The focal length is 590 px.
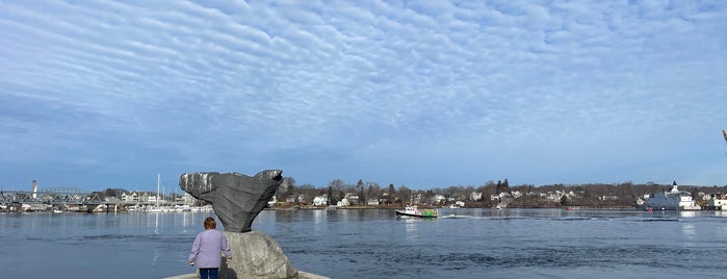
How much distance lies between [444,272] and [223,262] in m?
13.0

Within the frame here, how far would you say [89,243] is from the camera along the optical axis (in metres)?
44.9

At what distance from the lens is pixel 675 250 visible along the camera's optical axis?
39.9m

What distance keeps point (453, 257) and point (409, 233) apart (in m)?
26.5

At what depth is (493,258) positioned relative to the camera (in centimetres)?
3341

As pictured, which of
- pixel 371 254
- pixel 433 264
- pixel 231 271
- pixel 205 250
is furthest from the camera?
pixel 371 254

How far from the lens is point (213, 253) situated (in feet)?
39.8

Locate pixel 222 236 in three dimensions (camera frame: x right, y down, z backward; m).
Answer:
(-2.97, 2.04, -12.30)

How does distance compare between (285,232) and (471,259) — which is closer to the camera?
(471,259)

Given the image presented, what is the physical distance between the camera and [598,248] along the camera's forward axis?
134ft

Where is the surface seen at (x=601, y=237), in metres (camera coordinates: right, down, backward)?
(21.24, 8.76, -52.31)

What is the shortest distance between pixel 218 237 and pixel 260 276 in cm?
505

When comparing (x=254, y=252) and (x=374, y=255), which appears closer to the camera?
(x=254, y=252)

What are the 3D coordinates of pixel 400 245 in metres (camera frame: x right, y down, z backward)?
(2.80, 7.88, -43.81)

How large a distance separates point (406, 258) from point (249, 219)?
17.2 meters

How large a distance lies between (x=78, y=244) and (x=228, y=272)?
32.5 m

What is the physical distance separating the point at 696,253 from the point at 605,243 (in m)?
8.52

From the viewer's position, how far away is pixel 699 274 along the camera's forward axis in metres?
26.8

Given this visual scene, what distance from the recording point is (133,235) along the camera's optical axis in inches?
2223

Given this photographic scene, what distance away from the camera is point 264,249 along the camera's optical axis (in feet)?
56.2

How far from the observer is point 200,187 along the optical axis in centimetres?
1770

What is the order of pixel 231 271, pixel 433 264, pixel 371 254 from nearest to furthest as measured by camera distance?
pixel 231 271, pixel 433 264, pixel 371 254

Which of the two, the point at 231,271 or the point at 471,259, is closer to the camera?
the point at 231,271
